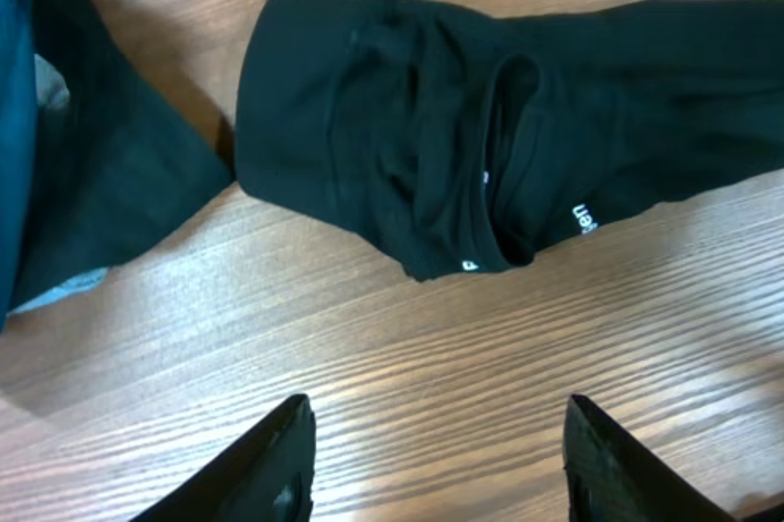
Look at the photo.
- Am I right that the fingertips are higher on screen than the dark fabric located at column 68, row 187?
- No.
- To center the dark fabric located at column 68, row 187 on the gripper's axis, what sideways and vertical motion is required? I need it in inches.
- 8.0 inches left, 1.0 inches down.
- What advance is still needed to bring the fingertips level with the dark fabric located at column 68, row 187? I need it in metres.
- 0.188 metres.
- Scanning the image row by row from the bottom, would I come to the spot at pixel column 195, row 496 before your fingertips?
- Yes.
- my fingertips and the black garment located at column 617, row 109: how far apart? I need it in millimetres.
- 301 millimetres.
